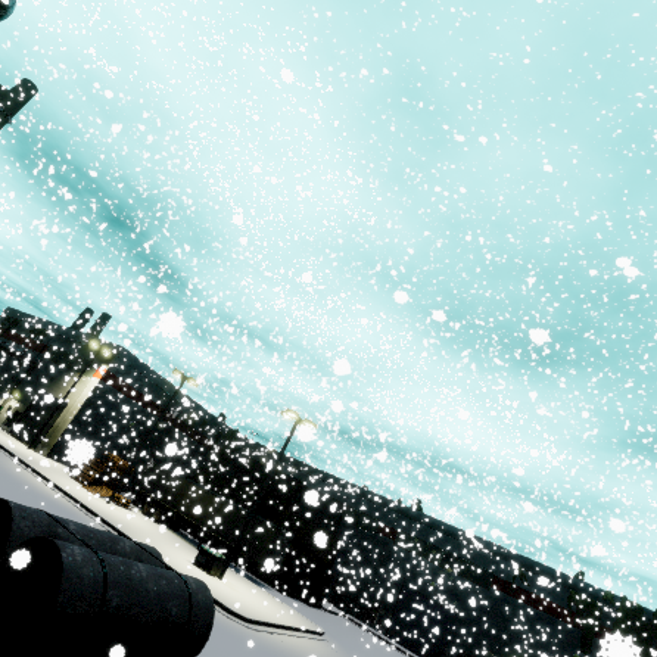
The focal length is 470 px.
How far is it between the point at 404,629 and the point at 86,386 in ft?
117

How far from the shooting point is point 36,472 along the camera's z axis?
1149 inches

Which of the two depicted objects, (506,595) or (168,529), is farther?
(506,595)

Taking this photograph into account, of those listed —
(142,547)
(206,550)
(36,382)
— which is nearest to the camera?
(142,547)

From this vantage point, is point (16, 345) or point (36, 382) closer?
point (36, 382)

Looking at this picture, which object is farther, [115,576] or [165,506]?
[165,506]

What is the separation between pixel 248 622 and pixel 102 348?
1103 inches

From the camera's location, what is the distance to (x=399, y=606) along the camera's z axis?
44.0 meters

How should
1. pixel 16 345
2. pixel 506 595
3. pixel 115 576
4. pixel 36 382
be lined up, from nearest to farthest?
pixel 115 576 < pixel 506 595 < pixel 36 382 < pixel 16 345

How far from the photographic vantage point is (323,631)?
2779 cm

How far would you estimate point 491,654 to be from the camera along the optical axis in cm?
3956

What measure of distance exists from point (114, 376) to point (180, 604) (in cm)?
4206

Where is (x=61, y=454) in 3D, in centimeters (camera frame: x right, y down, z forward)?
(-2302, 1076, 3991)

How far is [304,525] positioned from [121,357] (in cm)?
2205

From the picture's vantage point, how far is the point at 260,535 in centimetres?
3561

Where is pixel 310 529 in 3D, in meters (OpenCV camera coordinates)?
(-1.61, 16.42, 39.29)

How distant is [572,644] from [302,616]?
23.5 metres

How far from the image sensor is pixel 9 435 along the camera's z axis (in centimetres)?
4007

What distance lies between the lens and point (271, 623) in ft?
73.6

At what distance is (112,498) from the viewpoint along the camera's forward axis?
31.8 meters

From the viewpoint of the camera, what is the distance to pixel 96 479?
3486cm

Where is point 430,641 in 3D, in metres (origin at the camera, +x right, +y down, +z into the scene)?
(8.64, 26.68, 41.82)

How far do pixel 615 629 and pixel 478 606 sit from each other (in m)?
9.89
